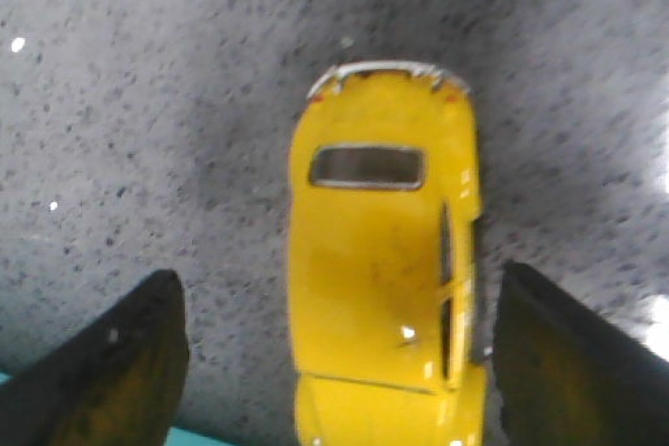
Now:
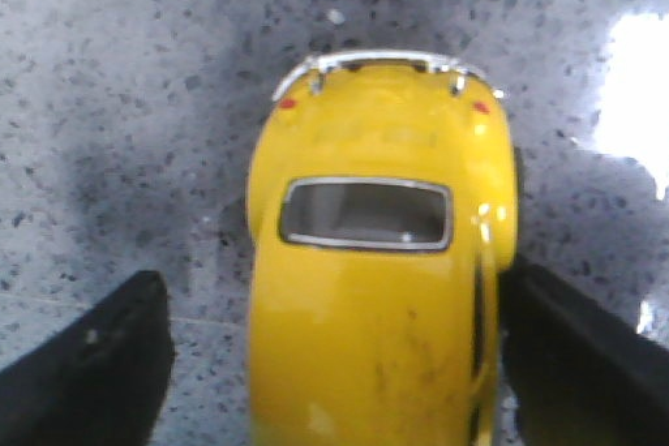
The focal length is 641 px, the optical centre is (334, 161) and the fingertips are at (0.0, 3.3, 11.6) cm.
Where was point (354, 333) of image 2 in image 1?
[357, 243]
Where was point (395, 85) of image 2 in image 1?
[391, 85]
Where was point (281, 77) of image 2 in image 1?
[312, 82]
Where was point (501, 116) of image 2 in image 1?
[466, 106]
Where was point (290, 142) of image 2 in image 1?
[318, 123]
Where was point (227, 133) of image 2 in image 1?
[271, 125]
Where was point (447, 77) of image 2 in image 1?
[428, 81]
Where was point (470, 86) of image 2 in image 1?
[443, 87]
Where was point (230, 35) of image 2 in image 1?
[272, 56]
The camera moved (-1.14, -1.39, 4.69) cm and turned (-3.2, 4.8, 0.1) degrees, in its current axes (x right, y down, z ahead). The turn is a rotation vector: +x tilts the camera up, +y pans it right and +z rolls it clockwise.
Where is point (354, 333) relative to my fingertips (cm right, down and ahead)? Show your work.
In image 1: (357, 243)
Lens distortion: small
Corrected for the turn = (357, 243) rotated by (3.2, -4.8, -0.1) degrees = (303, 207)
Shift in y = 207 - 333 = -126 px
Pixels from centre = 207 - 161 = 46 px
Depth = (focal length · move down - pixels from centre · move ahead) / shift = (641 · (-1.39) - 46 · 4.69) / (-126) = (-890.99 - 215.74) / (-126) = -1106.73 / (-126) = 8.8 cm
Right of the camera = (x - centre x) · depth / focal length = (354 - 334) · 8.8 / 641 = 0.3 cm
Down from the camera = (y - centre y) · depth / focal length = (333 - 161) · 8.8 / 641 = 2.4 cm
From the fingertips = (right, down, depth) - fingertips = (0.3, 2.4, 8.8) - (0.0, 3.3, 11.6) = (0.3, -0.9, -2.8) cm
Between the fingers? no
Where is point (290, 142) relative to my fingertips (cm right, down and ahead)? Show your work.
In image 1: (318, 123)
Lens distortion: small
Corrected for the turn = (318, 123) rotated by (3.2, -4.8, -0.1) degrees = (264, 87)
Shift in y = 87 - 142 = -55 px
Pixels from centre = 87 - 161 = -74 px
Depth = (focal length · move down - pixels from centre · move ahead) / shift = (641 · (-1.39) - (-74) · 4.69) / (-55) = (-890.99 - (-347.06)) / (-55) = -543.93 / (-55) = 9.9 cm
Right of the camera = (x - centre x) · depth / focal length = (290 - 334) · 9.9 / 641 = -0.7 cm
Down from the camera = (y - centre y) · depth / focal length = (142 - 161) · 9.9 / 641 = -0.3 cm
From the fingertips = (right, down, depth) - fingertips = (-0.7, -0.3, 9.9) - (0.0, 3.3, 11.6) = (-0.7, -3.6, -1.7) cm
Between the fingers? no
